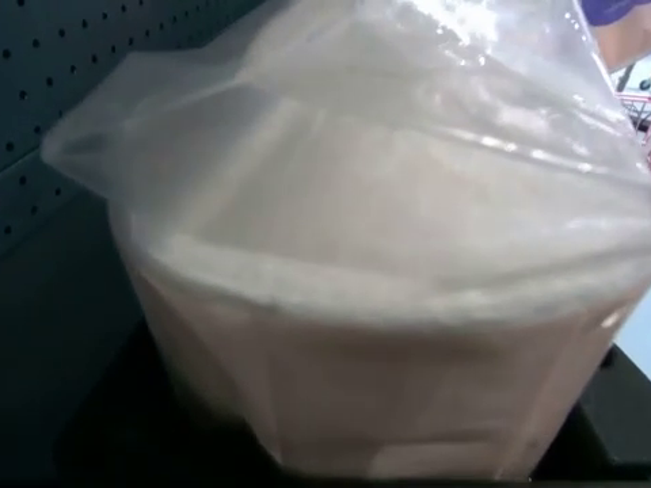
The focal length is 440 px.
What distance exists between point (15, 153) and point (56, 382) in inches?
6.17

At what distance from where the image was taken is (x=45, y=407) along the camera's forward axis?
0.751 feet

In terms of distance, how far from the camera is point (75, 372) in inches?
9.64

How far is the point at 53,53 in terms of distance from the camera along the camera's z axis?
0.31 m

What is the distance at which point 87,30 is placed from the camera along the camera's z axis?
335mm

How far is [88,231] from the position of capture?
329 mm

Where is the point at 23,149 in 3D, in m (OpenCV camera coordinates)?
(-0.205, -0.064, 0.297)

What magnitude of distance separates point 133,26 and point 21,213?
193 millimetres

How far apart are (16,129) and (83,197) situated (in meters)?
0.08

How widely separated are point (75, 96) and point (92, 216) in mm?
91

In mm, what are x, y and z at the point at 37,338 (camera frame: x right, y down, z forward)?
(-171, 56, 258)

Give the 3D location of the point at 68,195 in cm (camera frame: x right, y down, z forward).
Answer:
(-20.1, -3.8, 34.4)

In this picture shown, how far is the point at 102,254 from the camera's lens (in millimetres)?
314

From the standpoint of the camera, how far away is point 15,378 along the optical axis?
23.9 cm

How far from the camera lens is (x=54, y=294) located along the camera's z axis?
0.28 meters

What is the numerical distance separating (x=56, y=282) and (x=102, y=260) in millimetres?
32

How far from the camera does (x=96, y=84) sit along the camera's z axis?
35.3cm

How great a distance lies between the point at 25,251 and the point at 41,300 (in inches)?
1.92
